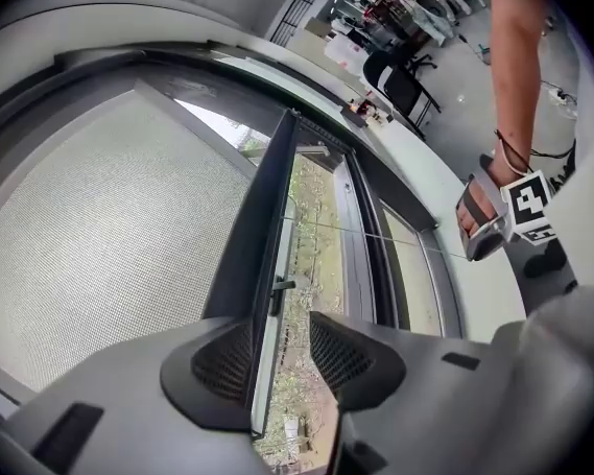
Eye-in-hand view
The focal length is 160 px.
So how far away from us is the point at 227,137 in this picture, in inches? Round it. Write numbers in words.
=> eighteen inches
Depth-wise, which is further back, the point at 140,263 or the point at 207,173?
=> the point at 207,173
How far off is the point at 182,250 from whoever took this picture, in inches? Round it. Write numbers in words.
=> twelve inches
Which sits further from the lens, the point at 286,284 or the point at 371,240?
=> the point at 286,284
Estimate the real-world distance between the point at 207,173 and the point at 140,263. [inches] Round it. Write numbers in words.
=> thirteen inches
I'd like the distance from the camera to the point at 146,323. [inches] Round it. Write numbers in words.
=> eight inches
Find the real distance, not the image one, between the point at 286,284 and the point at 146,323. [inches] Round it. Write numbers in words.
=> twelve inches
